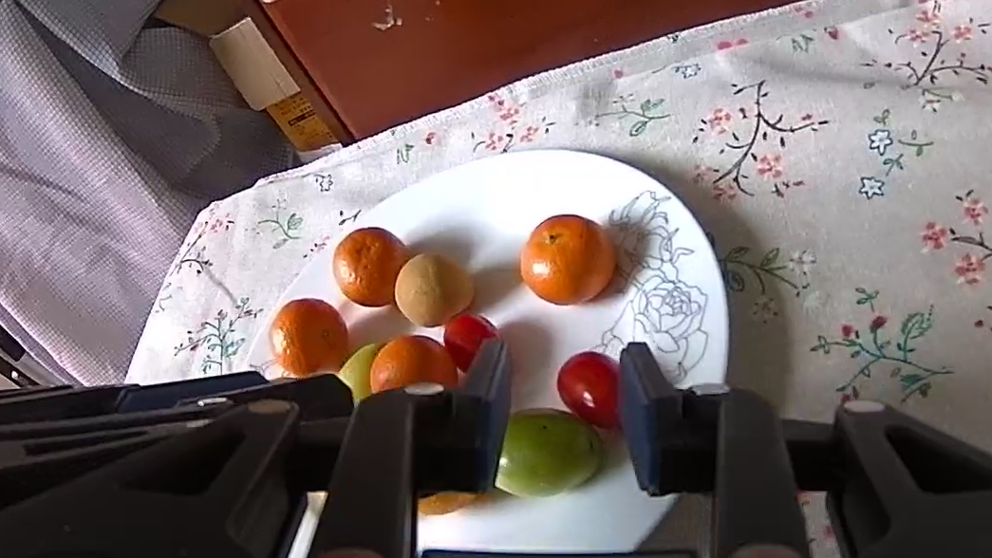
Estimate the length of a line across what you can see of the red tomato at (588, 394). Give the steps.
True span ≈ 2.3 cm
Endpoints: (587, 350), (589, 424)
Span in the image = √((589 − 587)² + (424 − 350)²) = 74 px
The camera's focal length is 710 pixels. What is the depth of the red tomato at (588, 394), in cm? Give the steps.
Depth = focal length × true span / span in the image = 710 × 2.3 / 74 = 22.1 cm
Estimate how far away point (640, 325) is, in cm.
23.2
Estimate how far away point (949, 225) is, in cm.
21.5
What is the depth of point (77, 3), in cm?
43.6
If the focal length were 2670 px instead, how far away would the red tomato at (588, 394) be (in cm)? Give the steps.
Depth = focal length × true span / span in the image = 2670 × 2.3 / 74 = 83.0 cm
